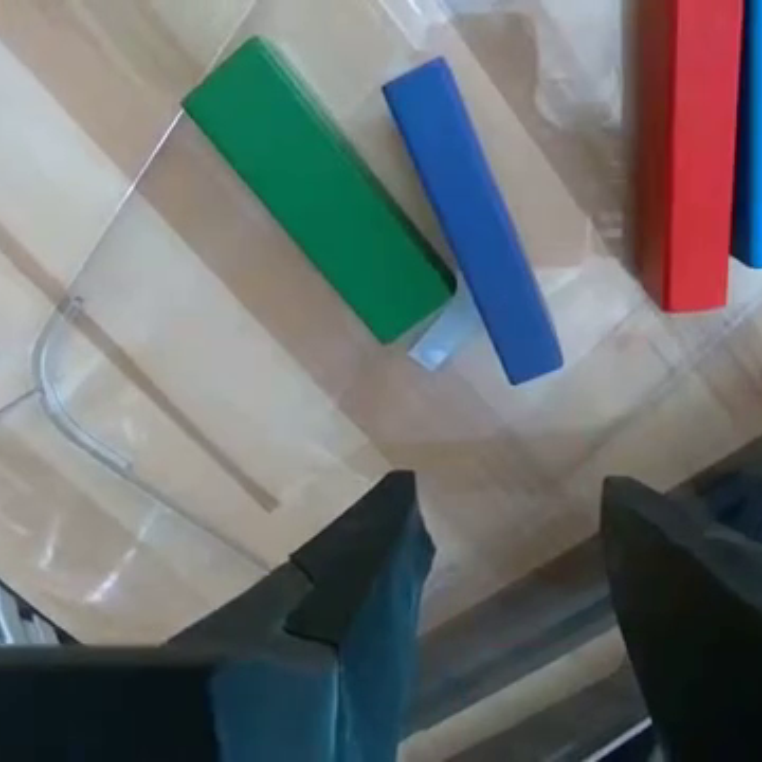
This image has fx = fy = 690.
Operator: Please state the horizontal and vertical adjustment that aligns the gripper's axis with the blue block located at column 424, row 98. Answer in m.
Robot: Left: 0.017 m, then up: 0.061 m
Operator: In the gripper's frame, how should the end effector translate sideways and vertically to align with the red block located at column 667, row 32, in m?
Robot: Right: 0.033 m, then up: 0.074 m
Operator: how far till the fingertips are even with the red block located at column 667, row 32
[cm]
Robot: Roughly 6.1 cm
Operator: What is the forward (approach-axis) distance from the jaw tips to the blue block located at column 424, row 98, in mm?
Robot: Roughly 61 mm
